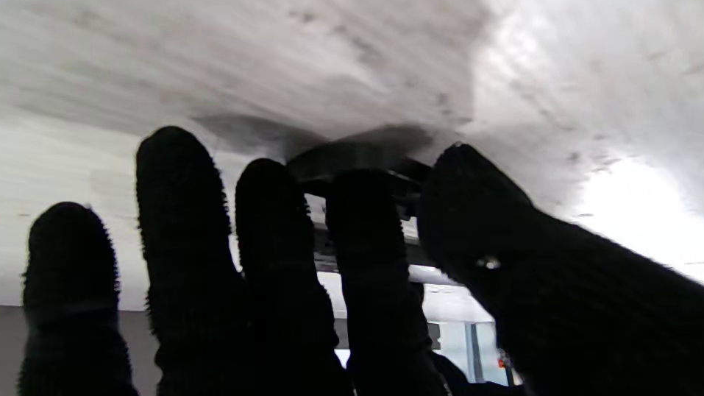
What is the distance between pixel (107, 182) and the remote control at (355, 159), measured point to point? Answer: Straight line: 76 millimetres.
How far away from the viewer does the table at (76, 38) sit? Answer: Roughly 62 millimetres.
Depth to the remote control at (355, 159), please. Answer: Estimated at 101 millimetres.
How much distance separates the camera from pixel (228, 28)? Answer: Its depth is about 63 millimetres.
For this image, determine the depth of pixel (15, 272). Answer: 229 millimetres from the camera.
